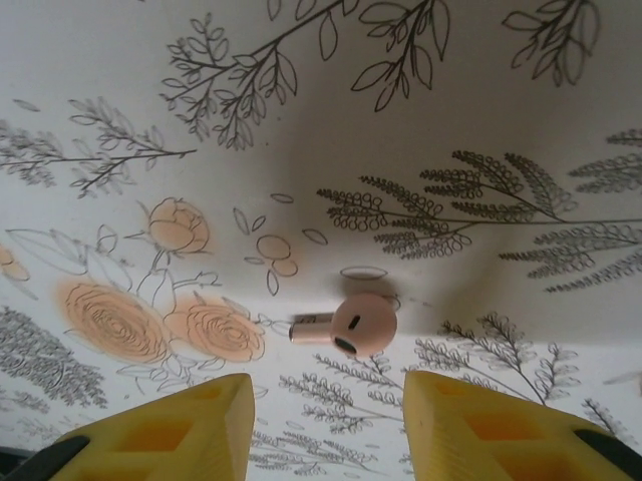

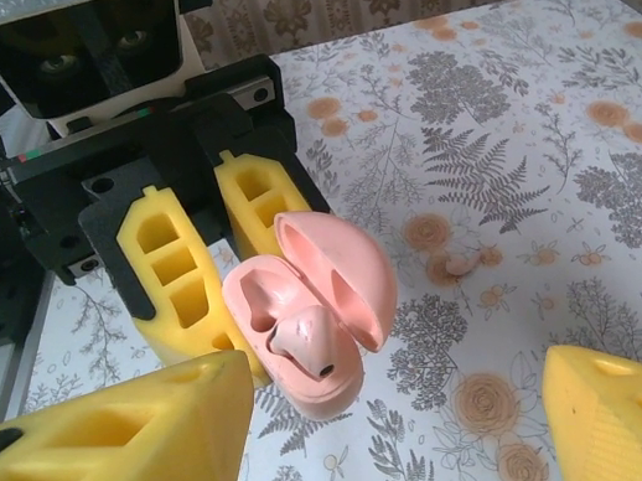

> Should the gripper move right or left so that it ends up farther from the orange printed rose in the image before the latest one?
right
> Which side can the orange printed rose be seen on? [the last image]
right
